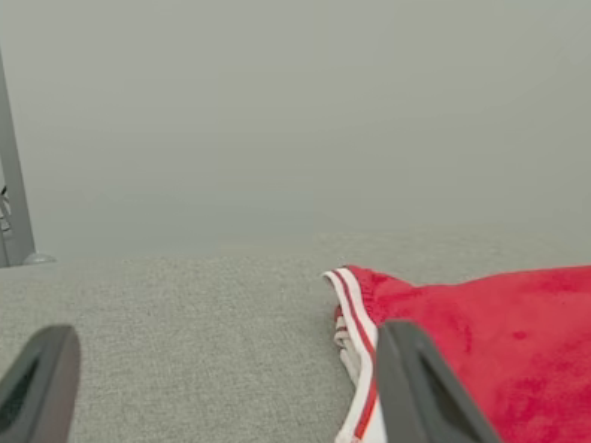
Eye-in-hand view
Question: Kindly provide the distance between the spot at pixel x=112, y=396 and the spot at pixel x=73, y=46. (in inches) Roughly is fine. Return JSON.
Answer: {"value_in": 19}

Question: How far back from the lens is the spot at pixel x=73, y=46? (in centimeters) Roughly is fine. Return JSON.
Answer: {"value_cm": 69}

